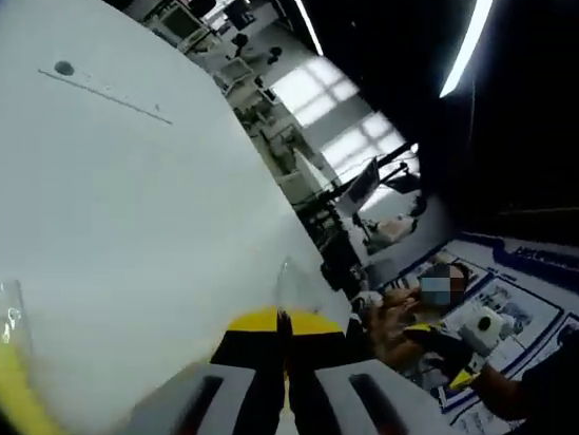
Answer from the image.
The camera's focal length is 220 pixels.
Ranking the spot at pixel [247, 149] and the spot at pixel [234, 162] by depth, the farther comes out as the spot at pixel [247, 149].
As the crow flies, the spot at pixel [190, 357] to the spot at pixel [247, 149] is 63.4 cm.
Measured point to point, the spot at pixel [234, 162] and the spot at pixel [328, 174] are 423.9 cm apart.
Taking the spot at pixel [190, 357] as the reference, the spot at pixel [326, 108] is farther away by 442.8 cm.
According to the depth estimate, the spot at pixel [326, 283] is 60.6 cm from the camera.
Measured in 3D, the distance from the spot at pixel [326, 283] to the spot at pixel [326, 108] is 484.4 cm.
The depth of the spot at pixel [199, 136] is 43.8 cm.
